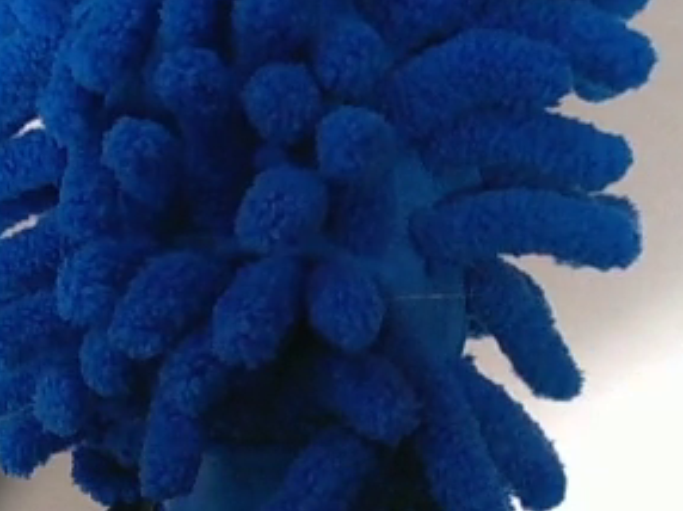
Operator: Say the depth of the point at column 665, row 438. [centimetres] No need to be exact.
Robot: 27 cm
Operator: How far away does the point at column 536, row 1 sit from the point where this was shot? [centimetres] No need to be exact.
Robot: 11 cm
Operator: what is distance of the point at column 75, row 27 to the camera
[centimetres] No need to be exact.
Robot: 11 cm
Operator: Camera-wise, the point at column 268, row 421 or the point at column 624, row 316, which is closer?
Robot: the point at column 268, row 421
